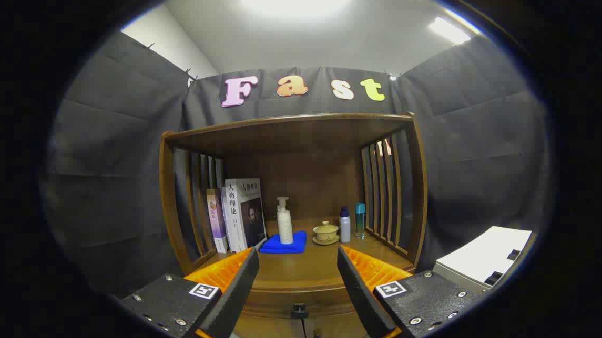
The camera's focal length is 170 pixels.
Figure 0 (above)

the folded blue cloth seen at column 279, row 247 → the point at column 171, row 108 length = 48.9 inches
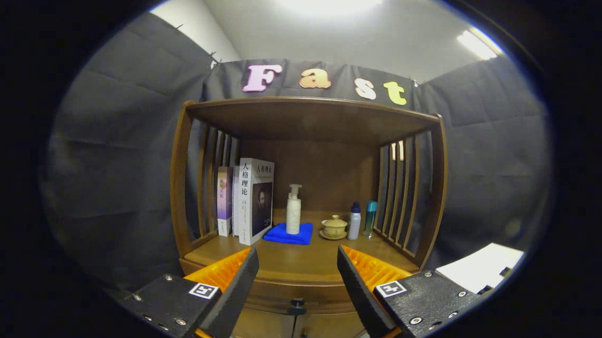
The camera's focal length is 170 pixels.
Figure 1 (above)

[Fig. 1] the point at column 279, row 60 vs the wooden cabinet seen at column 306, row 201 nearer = the wooden cabinet seen at column 306, row 201
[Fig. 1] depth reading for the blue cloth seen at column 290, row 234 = 18.3 inches
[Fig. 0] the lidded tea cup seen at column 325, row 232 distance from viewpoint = 18.8 inches
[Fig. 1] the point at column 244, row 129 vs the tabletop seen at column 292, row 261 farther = the point at column 244, row 129
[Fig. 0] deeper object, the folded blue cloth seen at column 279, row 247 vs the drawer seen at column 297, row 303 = the folded blue cloth
